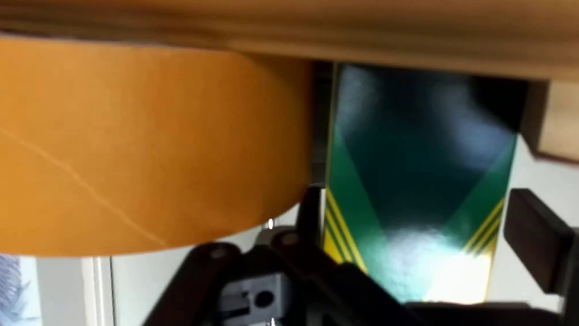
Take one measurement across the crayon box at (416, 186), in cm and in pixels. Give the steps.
True span ≈ 5.5 cm
Edge pixels: (327, 178), (505, 195)
Apparent span = sqrt((505 - 327)^2 + (195 - 178)^2) = 179 px
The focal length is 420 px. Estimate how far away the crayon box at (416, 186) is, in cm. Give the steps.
Depth = focal length * true span / apparent span = 420 * 5.5 / 179 = 12.9 cm
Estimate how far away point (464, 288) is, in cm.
13.7
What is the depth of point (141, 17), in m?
0.099
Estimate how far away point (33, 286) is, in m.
0.581
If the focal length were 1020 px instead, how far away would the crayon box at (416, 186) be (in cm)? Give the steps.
Depth = focal length * true span / apparent span = 1020 * 5.5 / 179 = 31.3 cm
